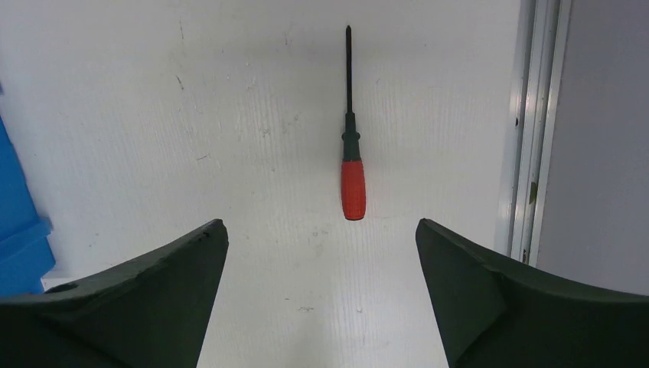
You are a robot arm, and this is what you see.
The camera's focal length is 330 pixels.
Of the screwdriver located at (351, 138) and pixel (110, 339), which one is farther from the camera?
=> the screwdriver located at (351, 138)
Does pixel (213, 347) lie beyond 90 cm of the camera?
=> no
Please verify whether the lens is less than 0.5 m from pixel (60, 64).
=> yes
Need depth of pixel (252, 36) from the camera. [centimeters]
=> 27.8 cm
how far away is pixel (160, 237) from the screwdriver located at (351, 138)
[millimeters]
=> 220 mm
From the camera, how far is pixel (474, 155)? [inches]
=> 12.2 in
